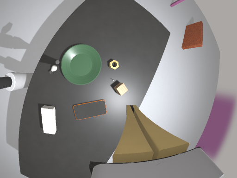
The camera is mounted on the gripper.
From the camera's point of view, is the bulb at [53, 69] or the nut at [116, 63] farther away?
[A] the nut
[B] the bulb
A
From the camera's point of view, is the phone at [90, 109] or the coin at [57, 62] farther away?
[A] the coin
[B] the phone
B
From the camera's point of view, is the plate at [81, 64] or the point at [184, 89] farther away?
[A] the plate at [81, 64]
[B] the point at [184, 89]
B
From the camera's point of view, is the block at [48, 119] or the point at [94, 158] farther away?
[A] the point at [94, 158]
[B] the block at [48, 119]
A
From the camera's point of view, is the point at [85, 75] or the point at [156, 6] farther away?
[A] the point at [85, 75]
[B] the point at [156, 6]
B
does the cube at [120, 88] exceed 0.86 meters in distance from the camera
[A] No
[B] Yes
A
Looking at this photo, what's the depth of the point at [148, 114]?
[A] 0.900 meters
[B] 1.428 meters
B
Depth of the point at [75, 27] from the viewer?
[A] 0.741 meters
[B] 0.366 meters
B
